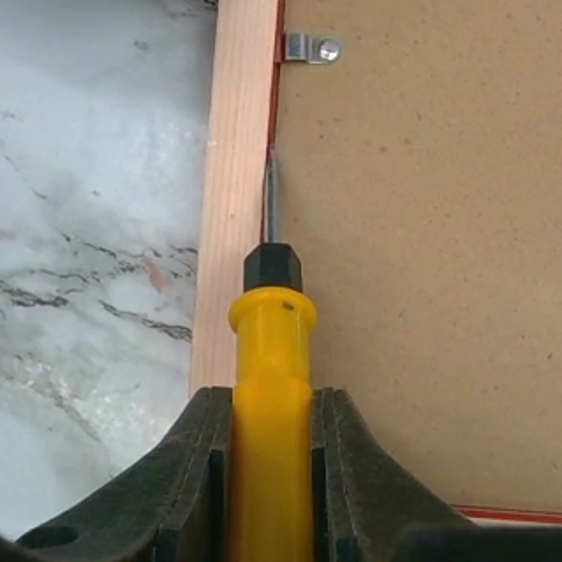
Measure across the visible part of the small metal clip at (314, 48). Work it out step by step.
Real span ≈ 1.6 cm
Opposite edges: (283, 45), (341, 52)
Span in pixels = √((341 - 283)² + (52 - 45)²) = 58 px
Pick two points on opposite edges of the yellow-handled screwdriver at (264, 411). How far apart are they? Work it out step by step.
Real span ≈ 1.4 cm
Opposite edges: (234, 411), (309, 411)
Span in pixels = 309 - 234 = 75 px
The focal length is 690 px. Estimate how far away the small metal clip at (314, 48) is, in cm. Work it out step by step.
Depth = focal length · real span / span in pixels = 690 · 1.6 / 58 = 19.0 cm
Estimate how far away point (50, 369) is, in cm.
20.3
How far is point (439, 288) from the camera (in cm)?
18.9
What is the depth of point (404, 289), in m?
0.190
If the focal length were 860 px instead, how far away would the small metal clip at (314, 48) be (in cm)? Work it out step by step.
Depth = focal length · real span / span in pixels = 860 · 1.6 / 58 = 23.7 cm
